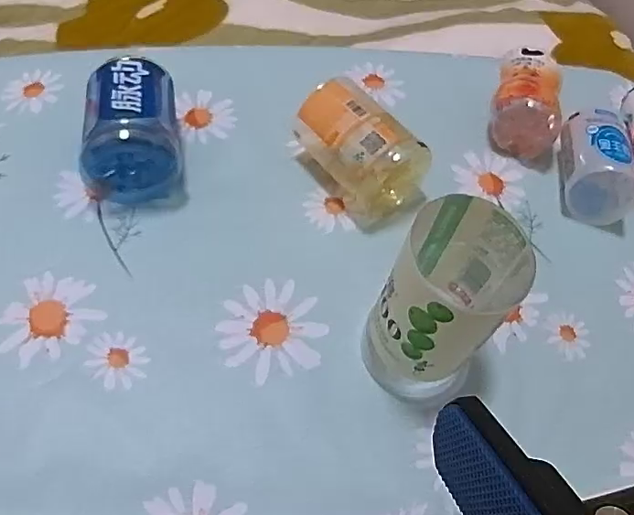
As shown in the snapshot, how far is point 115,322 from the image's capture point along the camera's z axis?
316 millimetres

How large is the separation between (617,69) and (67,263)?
722mm

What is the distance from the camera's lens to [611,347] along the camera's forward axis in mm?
355

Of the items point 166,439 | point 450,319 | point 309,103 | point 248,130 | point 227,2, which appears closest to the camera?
point 450,319

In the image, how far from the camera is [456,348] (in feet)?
0.87

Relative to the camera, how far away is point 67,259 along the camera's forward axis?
0.33m

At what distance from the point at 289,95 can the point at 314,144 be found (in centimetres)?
9.2

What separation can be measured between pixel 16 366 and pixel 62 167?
0.16 m

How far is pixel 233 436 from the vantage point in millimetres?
290

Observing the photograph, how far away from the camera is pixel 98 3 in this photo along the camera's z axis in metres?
0.80

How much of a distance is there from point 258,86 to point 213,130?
62 millimetres

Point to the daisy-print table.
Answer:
[168,372]

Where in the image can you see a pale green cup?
(447, 292)

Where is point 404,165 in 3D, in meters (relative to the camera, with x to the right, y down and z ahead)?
(0.057, -0.058, 0.352)

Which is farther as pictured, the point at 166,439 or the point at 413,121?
the point at 413,121

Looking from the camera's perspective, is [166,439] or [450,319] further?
[166,439]

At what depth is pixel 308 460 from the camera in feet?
0.95

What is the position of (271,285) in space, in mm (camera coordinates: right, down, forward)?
(-28, 17, 345)

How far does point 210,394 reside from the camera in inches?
11.86
